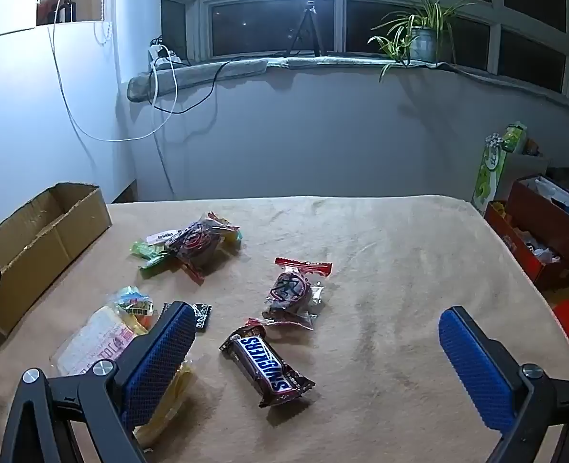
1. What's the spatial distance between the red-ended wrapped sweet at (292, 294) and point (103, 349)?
Close to 16.6 centimetres.
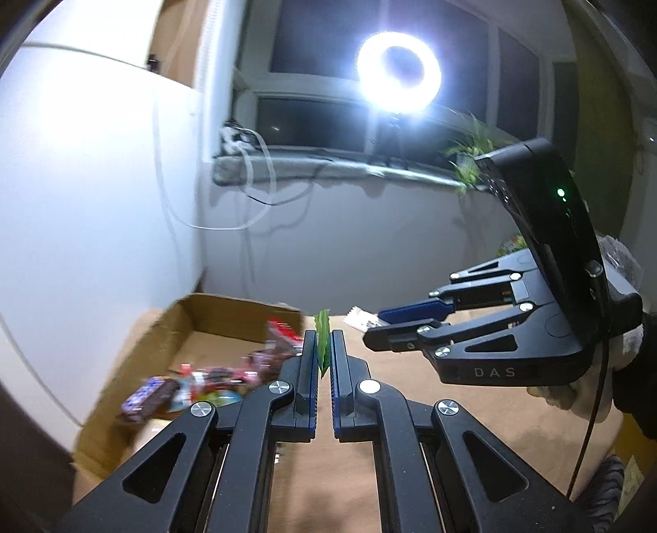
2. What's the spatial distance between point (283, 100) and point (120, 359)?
Close to 140.0 centimetres.
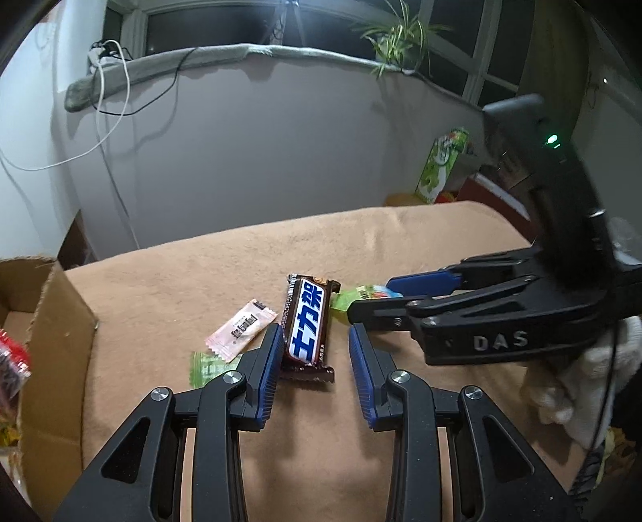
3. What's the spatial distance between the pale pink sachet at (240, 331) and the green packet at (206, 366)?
Close to 3.2 centimetres.
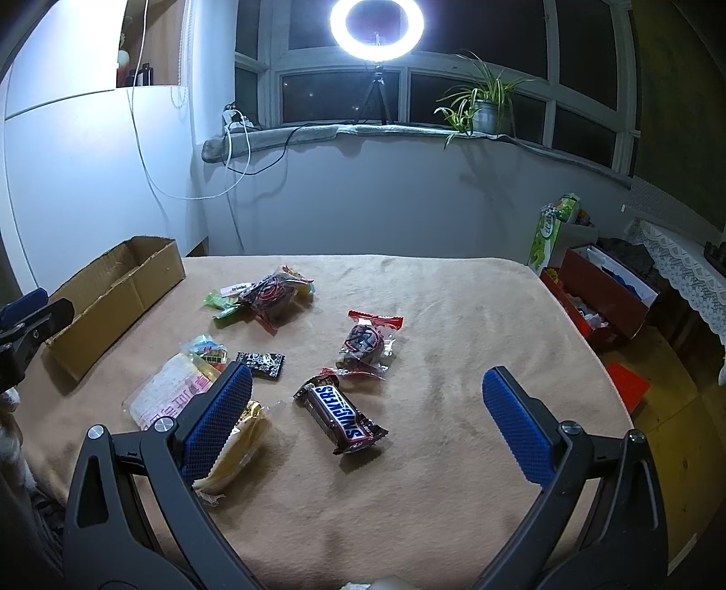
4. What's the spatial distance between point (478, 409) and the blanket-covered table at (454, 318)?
Close to 12.4 centimetres.
